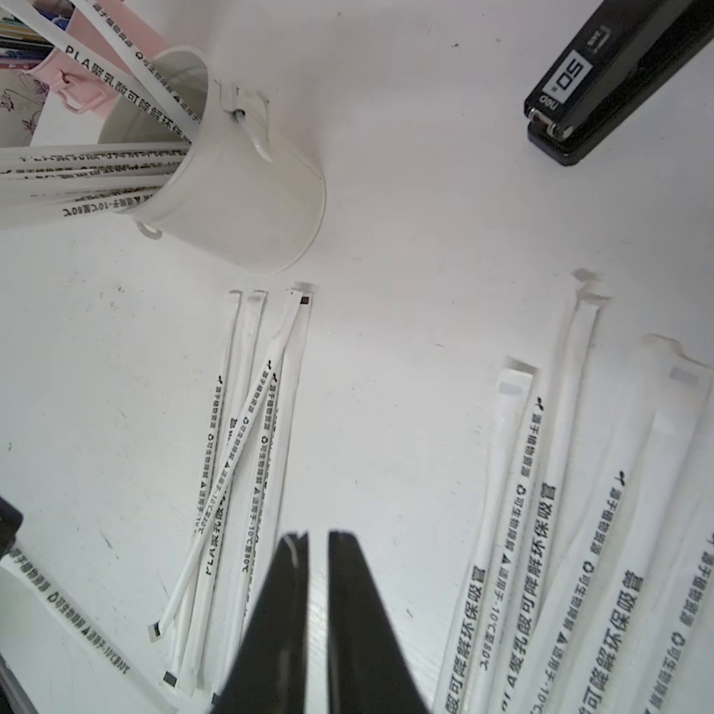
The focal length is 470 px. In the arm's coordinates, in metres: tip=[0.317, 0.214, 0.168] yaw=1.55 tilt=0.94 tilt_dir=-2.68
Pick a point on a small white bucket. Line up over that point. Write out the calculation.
Small white bucket: at (239, 202)
Going straight down, the gripper lands at: (491, 504)
Offset right in the picture ≈ -0.105 m
Offset up in the picture ≈ 0.147 m
Picture right, in the arm's axes = (cos(yaw), sin(yaw)) = (cos(1.55), sin(1.55)) = (0.021, 1.000)
Picture up, in the arm's axes = (-sin(yaw), cos(yaw)) = (-1.000, 0.021)
Move = offset right × picture right + offset up × picture up = -0.105 × (0.021, 1.000) + 0.147 × (-1.000, 0.021) = (-0.149, -0.102) m
Goal = tip + move = (0.317, 0.214) + (-0.149, -0.102) = (0.168, 0.112) m
Length of the move = √((-0.149)² + (-0.102)²) = 0.181 m
Lined up already (within 0.02 m)? 0.181 ≥ 0.02, so no
